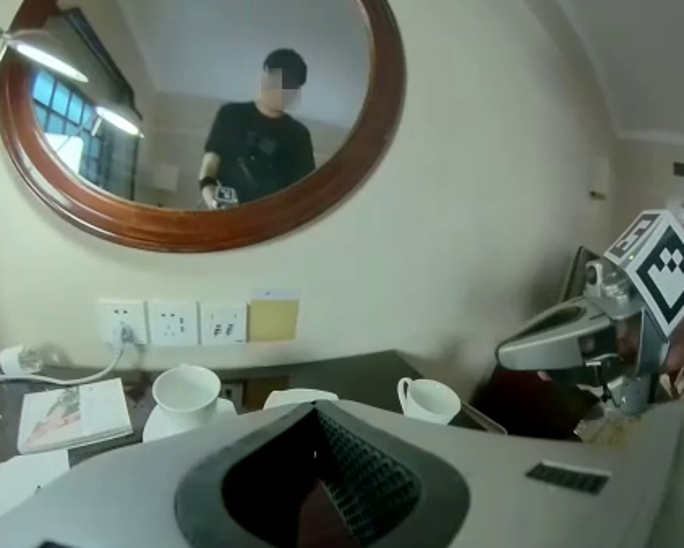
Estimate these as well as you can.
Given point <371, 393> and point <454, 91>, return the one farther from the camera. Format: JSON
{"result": "point <454, 91>"}
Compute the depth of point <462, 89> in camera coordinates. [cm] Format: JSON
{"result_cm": 55.8}
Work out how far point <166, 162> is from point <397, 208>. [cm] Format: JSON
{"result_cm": 47.4}
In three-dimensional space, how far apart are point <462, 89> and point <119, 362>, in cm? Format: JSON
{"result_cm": 105.1}
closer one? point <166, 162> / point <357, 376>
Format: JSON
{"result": "point <166, 162>"}
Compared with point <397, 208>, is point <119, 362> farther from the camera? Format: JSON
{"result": false}
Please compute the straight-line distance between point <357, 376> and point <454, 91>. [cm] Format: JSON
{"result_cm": 76.8}
